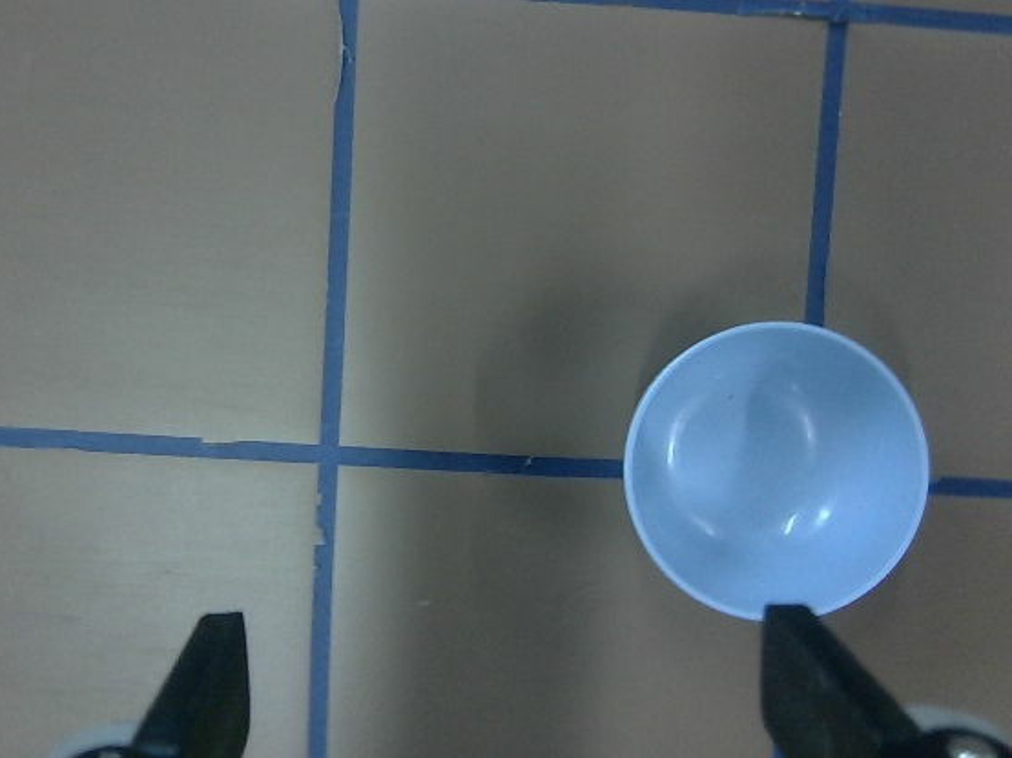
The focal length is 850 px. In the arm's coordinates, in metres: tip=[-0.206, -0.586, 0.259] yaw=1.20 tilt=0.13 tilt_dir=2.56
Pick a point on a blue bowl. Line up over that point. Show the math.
Blue bowl: at (779, 461)
Going straight down, the gripper lands at: (448, 444)
Offset right in the image ≈ 0.166 m
Offset up in the image ≈ -0.011 m
Image right, in the arm's axes = (cos(yaw), sin(yaw)) = (cos(1.20), sin(1.20)) = (0.362, 0.932)
Image up, in the arm's axes = (-sin(yaw), cos(yaw)) = (-0.932, 0.362)
Move = offset right × image right + offset up × image up = 0.166 × (0.362, 0.932) + (-0.011) × (-0.932, 0.362) = (0.070, 0.151) m
New position = tip + move = (-0.206, -0.586) + (0.070, 0.151) = (-0.136, -0.435) m
Distance to move = √(0.070² + 0.151²) = 0.166 m
Already lined up (within 0.02 m)? 0.166 ≥ 0.02, so no
